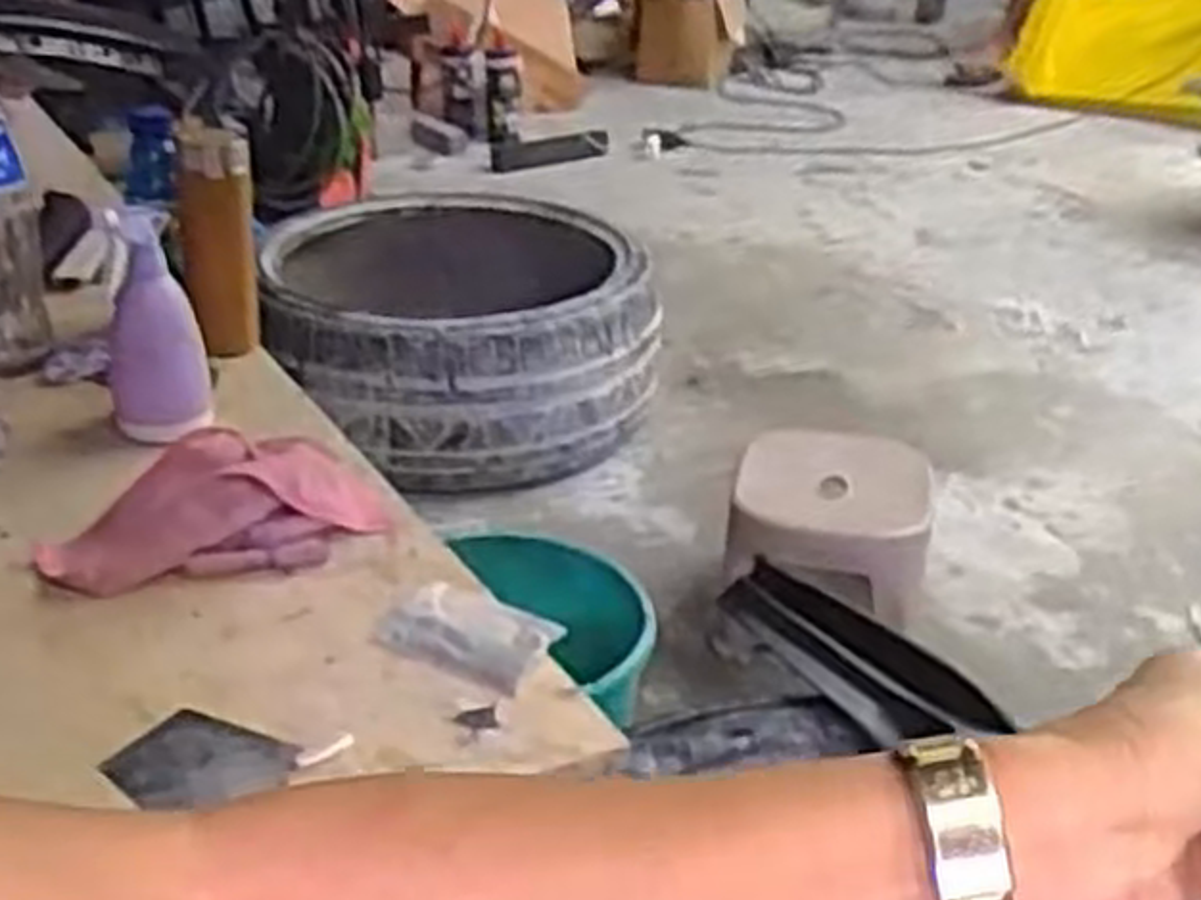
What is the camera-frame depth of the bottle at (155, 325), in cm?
118.9
